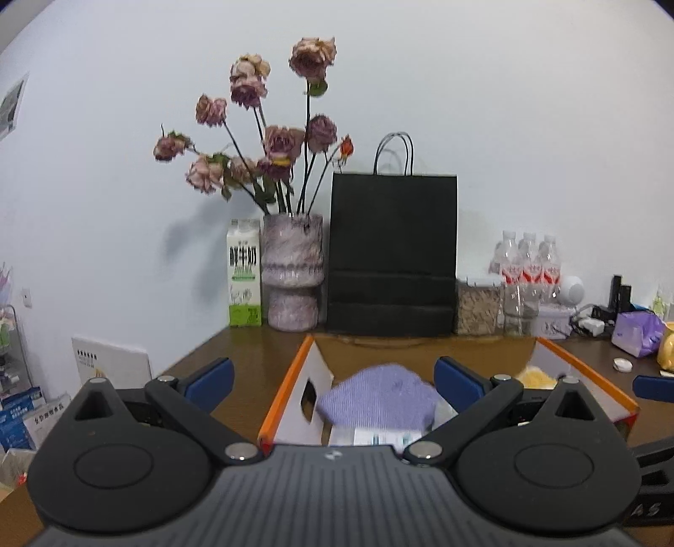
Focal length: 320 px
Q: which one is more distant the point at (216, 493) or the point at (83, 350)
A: The point at (83, 350).
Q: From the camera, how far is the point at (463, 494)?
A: 45 mm.
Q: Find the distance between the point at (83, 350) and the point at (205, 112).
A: 990 mm.
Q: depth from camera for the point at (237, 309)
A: 677 mm.
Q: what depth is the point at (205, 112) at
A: 511 mm.
